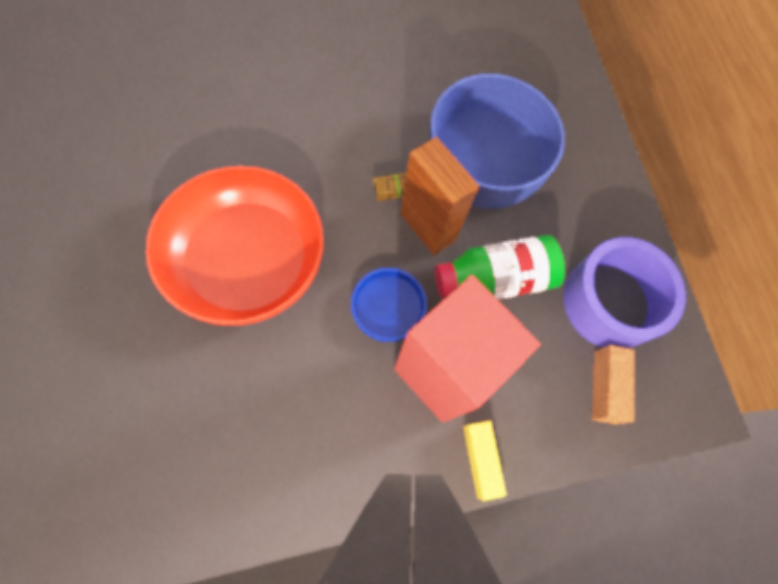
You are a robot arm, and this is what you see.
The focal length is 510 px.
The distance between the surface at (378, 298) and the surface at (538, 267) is 14.5 cm.
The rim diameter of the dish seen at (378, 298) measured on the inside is 6.2 cm.
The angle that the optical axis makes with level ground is 72 deg.
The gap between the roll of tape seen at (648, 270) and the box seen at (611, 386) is 0.6 cm.
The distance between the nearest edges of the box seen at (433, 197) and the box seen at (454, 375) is 7.0 cm.
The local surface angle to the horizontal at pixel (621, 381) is 0 deg.
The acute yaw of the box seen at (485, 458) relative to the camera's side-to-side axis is 81 deg.
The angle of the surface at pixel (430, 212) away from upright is 0 deg.
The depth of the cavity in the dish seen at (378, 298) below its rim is 1.0 cm.
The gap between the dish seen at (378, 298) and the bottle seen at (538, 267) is 1.2 cm.
